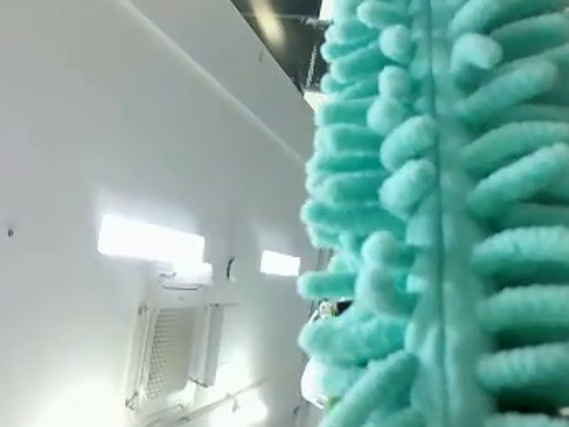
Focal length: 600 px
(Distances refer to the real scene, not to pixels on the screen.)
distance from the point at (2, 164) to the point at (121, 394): 1.57 metres.
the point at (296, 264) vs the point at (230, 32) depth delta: 1.98 metres.
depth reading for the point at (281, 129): 4.24 metres.
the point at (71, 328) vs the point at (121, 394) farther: The point at (121, 394).
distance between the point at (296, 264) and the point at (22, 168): 3.29 metres.
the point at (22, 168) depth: 2.17 metres.
